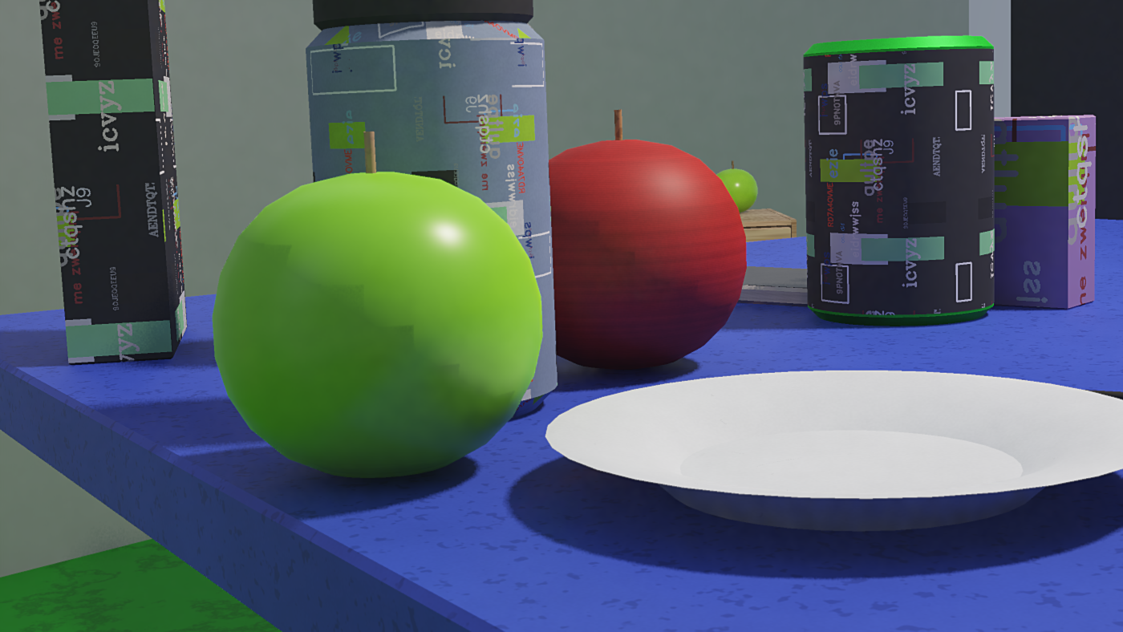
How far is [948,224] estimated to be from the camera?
59.6 cm

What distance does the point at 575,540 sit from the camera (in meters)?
0.324

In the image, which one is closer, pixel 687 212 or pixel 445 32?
pixel 445 32

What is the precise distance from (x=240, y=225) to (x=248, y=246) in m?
2.984

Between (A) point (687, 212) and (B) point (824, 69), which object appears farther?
(B) point (824, 69)

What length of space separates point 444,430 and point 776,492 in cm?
9.3

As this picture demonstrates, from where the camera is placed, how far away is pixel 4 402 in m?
0.601

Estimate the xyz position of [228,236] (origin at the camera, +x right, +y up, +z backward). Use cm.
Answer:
(-69.6, 16.7, -326.4)

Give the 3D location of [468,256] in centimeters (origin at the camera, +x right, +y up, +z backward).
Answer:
(-2.2, 1.4, -36.0)

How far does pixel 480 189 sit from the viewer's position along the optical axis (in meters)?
0.434

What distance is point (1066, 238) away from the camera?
2.056 ft

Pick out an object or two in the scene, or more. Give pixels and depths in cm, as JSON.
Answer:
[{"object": "plate", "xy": [849, 445], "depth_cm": 38.4}]

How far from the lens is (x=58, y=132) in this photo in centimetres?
57.3

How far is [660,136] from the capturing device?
424.1 cm

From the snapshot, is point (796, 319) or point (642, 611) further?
point (796, 319)

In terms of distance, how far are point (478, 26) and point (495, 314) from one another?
107 millimetres

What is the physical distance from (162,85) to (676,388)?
0.299 metres

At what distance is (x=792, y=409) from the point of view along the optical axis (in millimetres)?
409
